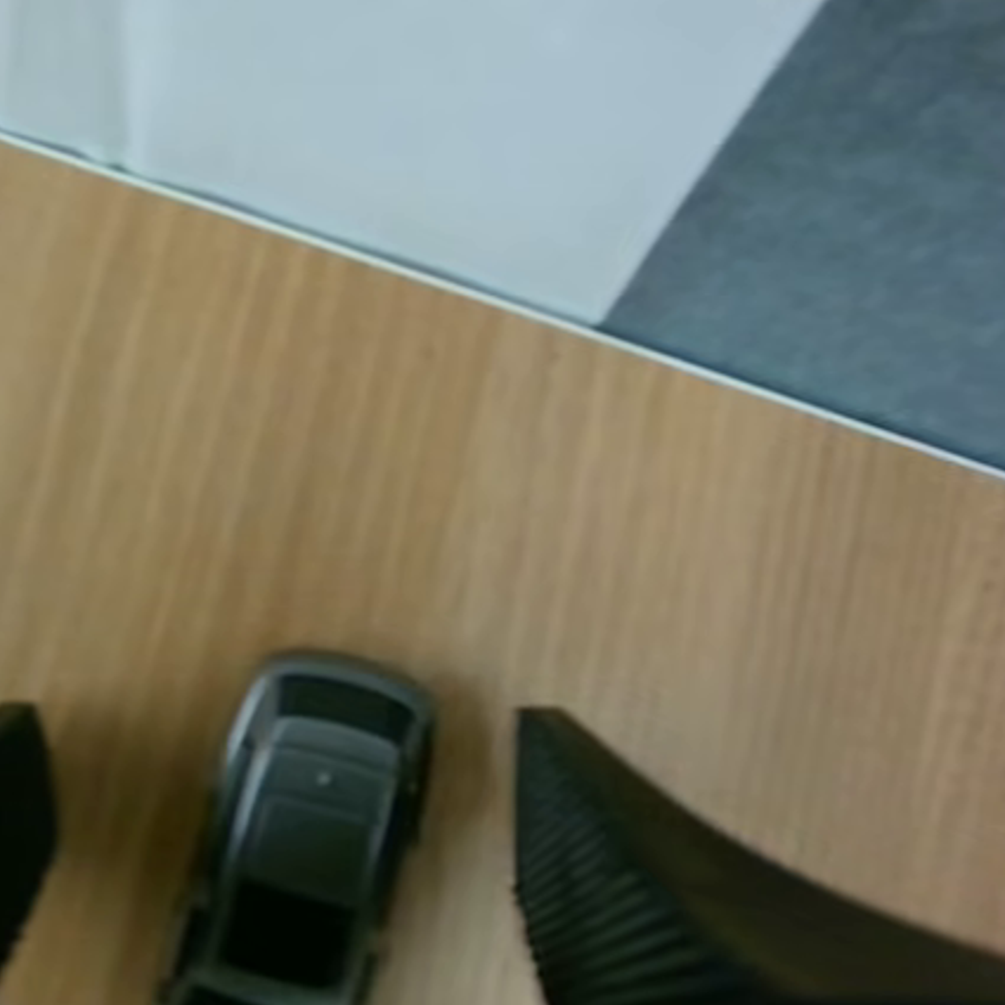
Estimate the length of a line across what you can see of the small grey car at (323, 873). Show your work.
Real size ~ 2.3 cm
Opposite edges: (206, 842), (391, 891)
Size in pixels = sqrt((391 - 206)**2 + (891 - 842)**2) = 191 px
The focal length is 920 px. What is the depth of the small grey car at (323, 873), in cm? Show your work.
Distance from the camera = focal length * real size / size in pixels = 920 * 2.3 / 191 = 11.1 cm
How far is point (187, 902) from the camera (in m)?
0.110
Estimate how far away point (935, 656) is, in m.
0.147
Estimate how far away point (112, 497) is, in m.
0.129
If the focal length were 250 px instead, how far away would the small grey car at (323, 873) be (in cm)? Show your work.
Distance from the camera = focal length * real size / size in pixels = 250 * 2.3 / 191 = 3.0 cm
